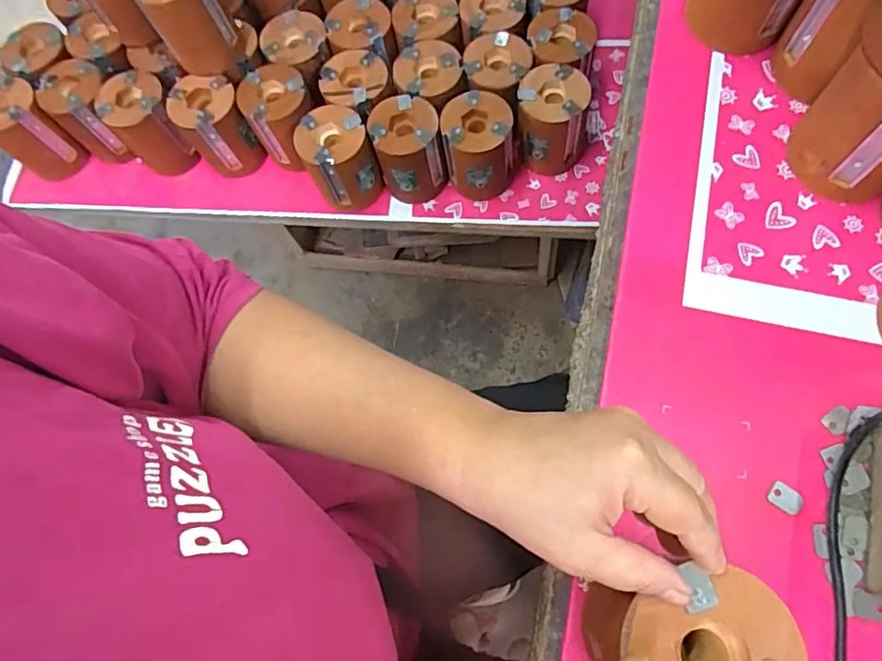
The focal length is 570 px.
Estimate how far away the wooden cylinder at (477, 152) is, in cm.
66.6
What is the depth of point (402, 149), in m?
0.636
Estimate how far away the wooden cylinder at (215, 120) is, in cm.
69.2
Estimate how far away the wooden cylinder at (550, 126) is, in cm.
66.8
